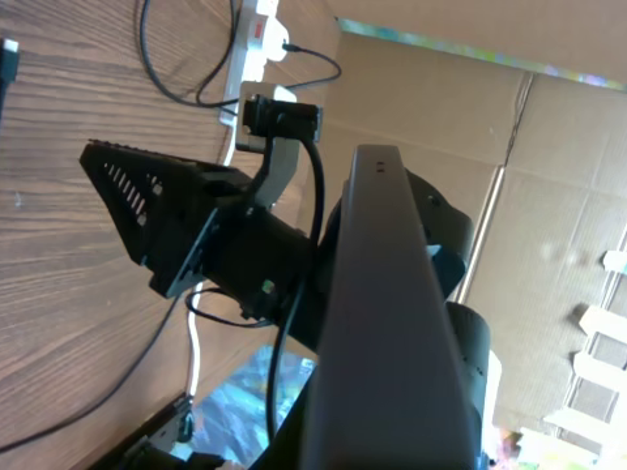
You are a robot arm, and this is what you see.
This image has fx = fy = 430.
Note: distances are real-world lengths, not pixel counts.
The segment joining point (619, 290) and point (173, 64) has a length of 990 mm.
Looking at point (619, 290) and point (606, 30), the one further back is point (619, 290).
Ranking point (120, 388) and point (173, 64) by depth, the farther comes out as point (120, 388).
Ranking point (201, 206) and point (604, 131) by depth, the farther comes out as point (604, 131).
